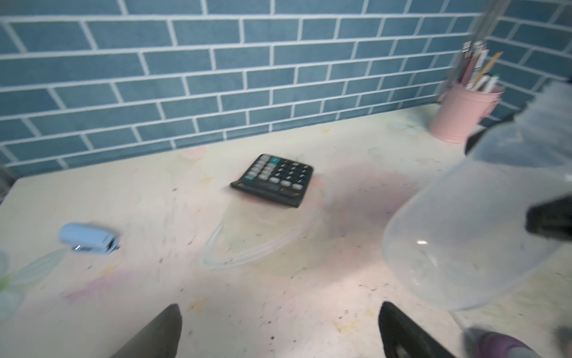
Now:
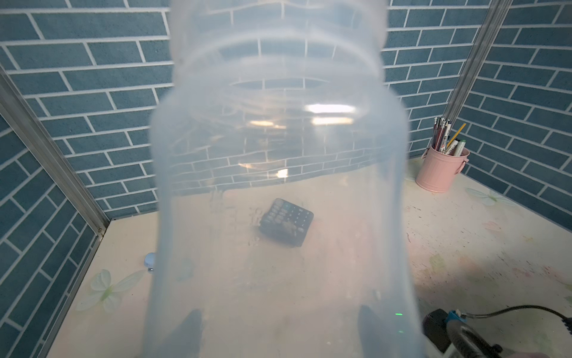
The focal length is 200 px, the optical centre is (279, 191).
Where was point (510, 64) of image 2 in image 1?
out of view
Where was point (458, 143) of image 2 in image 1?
[488, 79]
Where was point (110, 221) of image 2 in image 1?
[17, 179]
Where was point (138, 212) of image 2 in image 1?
[63, 167]
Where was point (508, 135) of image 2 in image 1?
[540, 73]
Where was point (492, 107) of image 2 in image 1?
[525, 37]
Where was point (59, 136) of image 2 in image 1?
out of view
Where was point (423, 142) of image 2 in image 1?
[432, 89]
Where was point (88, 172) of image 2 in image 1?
out of view
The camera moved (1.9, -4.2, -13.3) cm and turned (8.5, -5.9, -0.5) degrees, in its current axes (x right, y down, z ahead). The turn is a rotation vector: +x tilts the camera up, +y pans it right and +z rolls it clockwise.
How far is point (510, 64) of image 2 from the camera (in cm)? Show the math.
Match in image 1: out of view, so can't triangulate
Depth ≈ 57.4 cm
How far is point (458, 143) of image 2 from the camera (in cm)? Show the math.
Match in image 1: (488, 79)
Lens distortion: small, but non-square pixels can throw off triangulation
Depth ≈ 57.9 cm
